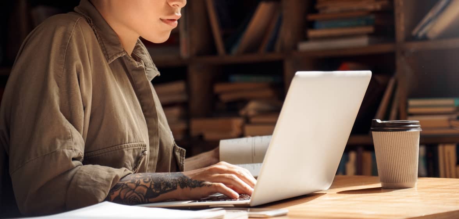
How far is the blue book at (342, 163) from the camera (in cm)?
303.8
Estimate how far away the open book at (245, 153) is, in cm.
196.3
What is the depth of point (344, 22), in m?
3.010
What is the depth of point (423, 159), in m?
2.845
